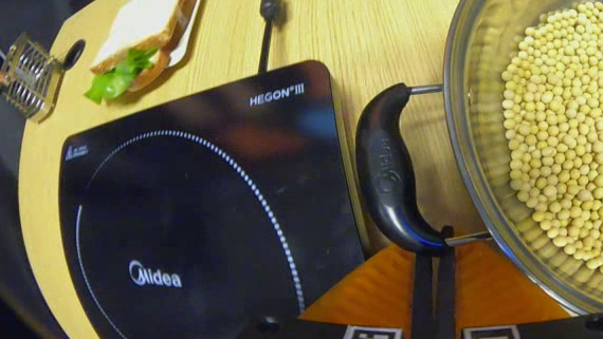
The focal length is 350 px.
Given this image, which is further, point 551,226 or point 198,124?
point 198,124

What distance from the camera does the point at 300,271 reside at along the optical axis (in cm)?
14.5

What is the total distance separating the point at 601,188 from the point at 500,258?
0.08 meters

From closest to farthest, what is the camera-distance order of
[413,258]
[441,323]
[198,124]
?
[441,323] → [413,258] → [198,124]

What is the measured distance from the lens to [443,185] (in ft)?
0.57

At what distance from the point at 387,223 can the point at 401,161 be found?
0.03 metres

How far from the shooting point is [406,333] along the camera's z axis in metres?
0.08

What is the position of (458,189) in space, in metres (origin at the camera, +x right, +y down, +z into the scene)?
(0.084, 0.015, 0.171)

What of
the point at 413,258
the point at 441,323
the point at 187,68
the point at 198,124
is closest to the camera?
the point at 441,323

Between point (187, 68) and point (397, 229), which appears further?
point (187, 68)

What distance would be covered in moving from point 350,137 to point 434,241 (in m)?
0.10

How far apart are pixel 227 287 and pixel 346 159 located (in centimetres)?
9.4

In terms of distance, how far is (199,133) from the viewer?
0.630 feet

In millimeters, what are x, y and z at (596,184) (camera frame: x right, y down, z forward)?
(140, 18, 121)

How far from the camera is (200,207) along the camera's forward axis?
176 mm

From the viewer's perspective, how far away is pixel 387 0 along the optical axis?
0.761ft

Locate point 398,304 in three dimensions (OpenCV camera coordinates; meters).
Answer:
(0.025, 0.050, 0.098)

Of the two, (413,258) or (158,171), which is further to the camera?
(158,171)

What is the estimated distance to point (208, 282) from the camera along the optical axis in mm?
161

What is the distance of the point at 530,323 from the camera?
0.06m

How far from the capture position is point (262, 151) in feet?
0.56

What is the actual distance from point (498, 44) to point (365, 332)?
0.17 m

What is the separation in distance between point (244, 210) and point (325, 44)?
0.15 metres
